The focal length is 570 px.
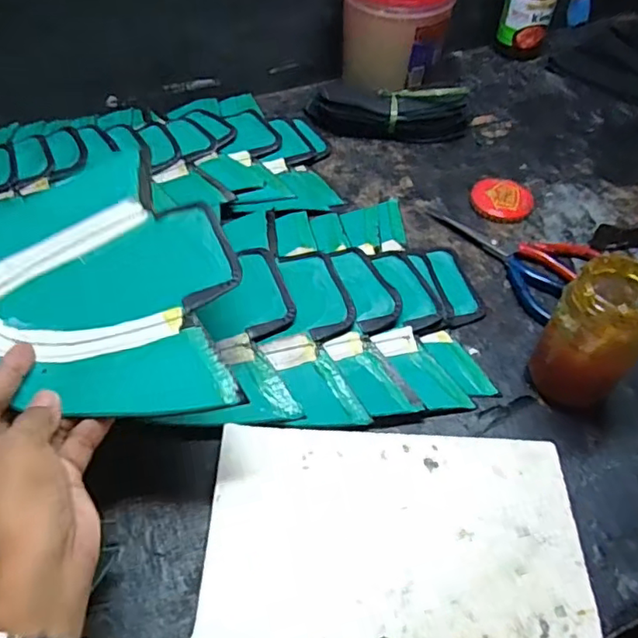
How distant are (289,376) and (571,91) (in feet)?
1.802

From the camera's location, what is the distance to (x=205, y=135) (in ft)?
1.902

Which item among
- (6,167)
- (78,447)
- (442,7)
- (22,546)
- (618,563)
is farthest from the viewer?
(442,7)

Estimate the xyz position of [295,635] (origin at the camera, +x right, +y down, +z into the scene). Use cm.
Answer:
(-1.3, 16.8, 30.4)

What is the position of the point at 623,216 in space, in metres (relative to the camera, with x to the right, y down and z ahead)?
(0.301, -0.101, 0.566)

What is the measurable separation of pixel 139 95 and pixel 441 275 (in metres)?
0.429

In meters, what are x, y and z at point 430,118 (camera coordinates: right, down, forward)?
(0.119, -0.215, 0.615)

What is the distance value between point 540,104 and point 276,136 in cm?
33.0

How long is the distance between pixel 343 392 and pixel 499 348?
0.140 meters

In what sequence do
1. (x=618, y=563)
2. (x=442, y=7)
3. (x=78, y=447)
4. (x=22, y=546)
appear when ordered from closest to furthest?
(x=22, y=546) → (x=78, y=447) → (x=618, y=563) → (x=442, y=7)

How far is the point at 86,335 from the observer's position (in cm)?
35.5

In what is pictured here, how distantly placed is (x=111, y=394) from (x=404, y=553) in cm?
19.4

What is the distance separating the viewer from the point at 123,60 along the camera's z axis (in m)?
0.653

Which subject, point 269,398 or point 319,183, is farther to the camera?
point 319,183

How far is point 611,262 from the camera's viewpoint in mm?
380

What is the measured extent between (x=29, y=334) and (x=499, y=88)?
0.608m

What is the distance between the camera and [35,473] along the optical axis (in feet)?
0.887

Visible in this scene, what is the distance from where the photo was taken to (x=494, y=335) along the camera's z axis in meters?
0.466

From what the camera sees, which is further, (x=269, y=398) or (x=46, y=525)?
(x=269, y=398)

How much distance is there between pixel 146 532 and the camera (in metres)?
0.358

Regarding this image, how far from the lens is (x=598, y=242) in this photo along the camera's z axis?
1.721 feet

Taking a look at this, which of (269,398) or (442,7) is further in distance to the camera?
(442,7)

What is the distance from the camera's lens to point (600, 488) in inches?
15.19
